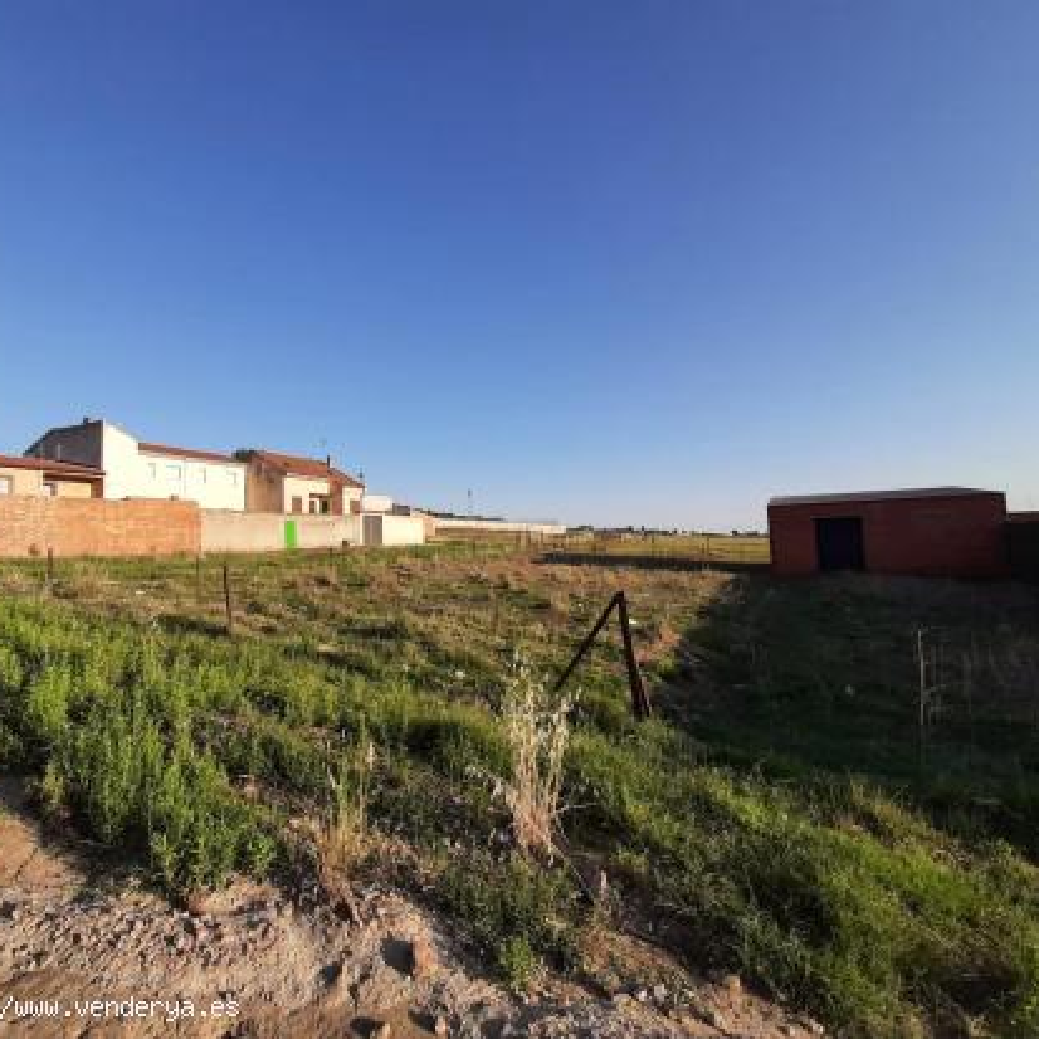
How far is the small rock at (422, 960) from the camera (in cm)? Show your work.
Edge pixels: (421, 938), (421, 978)
Actual size ≈ 16.6 cm
Size in pixels = 978 - 938 = 40 px
Focal length ≈ 730 px
Depth = focal length × actual size / size in pixels = 730 × 16.6 / 40 = 303.0 cm
